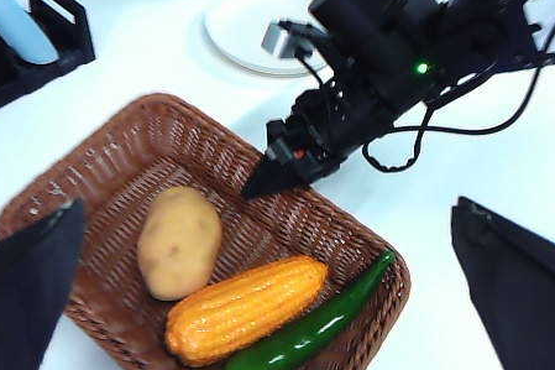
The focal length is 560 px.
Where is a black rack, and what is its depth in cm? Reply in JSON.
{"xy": [3, 62], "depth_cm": 66.5}
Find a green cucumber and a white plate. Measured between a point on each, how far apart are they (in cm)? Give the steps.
Green cucumber: at (298, 338), depth ~ 43.5 cm
White plate: at (255, 24), depth ~ 78.7 cm
Difference across the image ~ 29.7 cm
Depth difference = 78.7 - 43.5 = 35.2 cm
Total distance = sqrt(difference across the image**2 + depth difference**2) = sqrt(29.7**2 + 35.2**2) = 46.1 cm
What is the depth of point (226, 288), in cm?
44.6
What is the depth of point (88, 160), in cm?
50.3
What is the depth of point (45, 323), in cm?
9.6
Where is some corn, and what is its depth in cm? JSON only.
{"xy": [242, 308], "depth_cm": 43.5}
